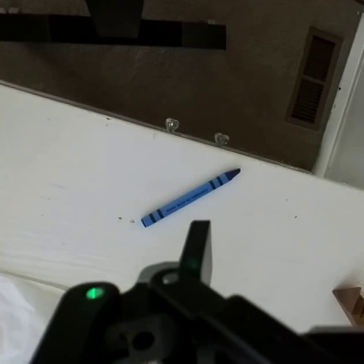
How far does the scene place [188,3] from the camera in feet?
4.265

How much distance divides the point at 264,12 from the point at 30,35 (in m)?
0.692

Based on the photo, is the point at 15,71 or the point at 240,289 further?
the point at 15,71

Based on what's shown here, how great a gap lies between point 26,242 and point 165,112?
3.489 feet

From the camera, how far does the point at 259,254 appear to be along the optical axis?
351 millimetres

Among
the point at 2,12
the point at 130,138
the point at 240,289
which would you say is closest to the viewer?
the point at 130,138

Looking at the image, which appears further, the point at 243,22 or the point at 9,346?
the point at 243,22

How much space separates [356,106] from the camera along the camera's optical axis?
1.338 metres

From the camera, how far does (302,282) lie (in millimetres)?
361

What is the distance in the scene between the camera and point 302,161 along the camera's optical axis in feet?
4.746

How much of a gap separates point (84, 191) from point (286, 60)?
1203mm

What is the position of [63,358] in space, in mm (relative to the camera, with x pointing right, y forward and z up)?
(-24, 91, -36)

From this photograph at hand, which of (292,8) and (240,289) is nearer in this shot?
(240,289)

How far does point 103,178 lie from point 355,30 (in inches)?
53.29

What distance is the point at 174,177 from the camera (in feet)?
1.082

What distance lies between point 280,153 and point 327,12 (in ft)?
1.638

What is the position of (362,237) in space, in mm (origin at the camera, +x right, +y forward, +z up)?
(160, 359, -50)

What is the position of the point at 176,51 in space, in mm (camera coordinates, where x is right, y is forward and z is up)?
(-15, 1323, 405)

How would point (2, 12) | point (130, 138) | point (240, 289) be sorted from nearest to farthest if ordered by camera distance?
point (130, 138), point (240, 289), point (2, 12)

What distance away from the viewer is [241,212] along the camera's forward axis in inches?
13.45

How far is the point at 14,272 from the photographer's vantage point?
13.02 inches

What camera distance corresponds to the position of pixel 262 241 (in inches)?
13.72

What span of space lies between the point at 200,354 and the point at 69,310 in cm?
3.3
